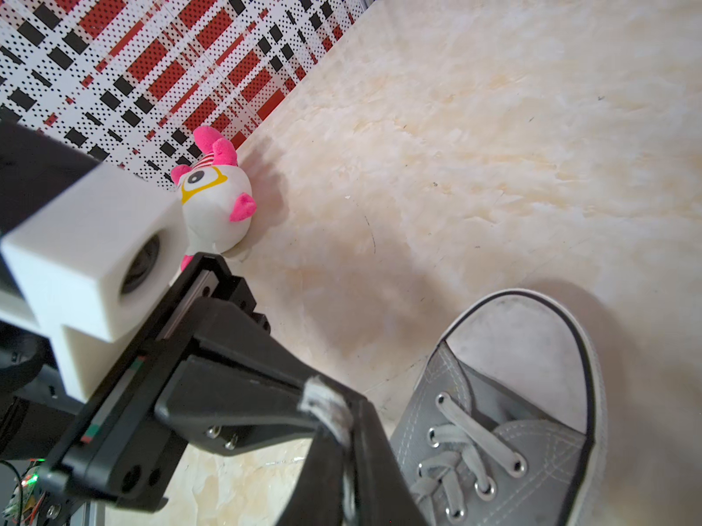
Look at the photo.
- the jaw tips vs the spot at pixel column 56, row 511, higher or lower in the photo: higher
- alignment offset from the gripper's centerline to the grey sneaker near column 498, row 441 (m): right by 0.069 and down by 0.042
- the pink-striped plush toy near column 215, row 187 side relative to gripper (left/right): left
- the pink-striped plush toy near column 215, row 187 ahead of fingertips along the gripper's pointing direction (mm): 287
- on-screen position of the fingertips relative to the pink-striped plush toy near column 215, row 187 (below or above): below
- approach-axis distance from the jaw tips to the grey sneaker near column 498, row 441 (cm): 2.3
